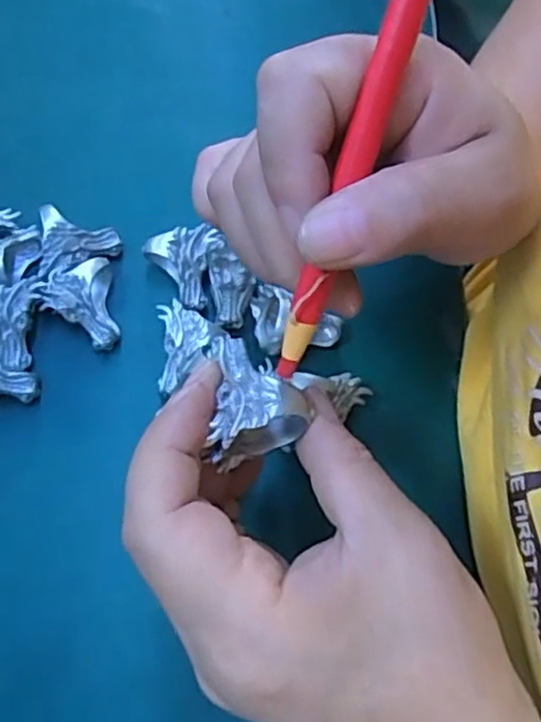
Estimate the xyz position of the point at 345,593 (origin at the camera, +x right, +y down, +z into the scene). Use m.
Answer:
(0.017, 0.055, 0.172)

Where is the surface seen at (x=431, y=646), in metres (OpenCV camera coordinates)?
(0.037, 0.066, 0.171)

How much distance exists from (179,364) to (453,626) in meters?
0.149

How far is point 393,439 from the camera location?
29.6 centimetres

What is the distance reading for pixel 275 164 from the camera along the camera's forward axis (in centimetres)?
16.3

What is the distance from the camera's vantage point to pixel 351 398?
285 millimetres

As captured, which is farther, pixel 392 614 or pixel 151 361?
pixel 151 361

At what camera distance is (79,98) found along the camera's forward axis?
1.119 feet

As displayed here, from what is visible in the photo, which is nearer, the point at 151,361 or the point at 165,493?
the point at 165,493

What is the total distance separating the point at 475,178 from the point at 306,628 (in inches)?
4.54

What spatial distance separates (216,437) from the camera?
19.7 centimetres

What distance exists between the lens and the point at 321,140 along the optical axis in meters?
0.161

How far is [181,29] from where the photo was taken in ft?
1.173

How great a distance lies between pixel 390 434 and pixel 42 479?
14.6 centimetres

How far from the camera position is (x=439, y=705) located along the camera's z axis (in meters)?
0.169

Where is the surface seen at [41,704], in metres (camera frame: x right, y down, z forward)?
(-0.084, 0.124, 0.258)

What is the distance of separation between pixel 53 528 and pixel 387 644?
0.518 ft

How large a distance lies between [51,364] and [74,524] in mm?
68

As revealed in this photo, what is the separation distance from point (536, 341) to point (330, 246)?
87 millimetres

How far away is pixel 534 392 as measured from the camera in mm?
215
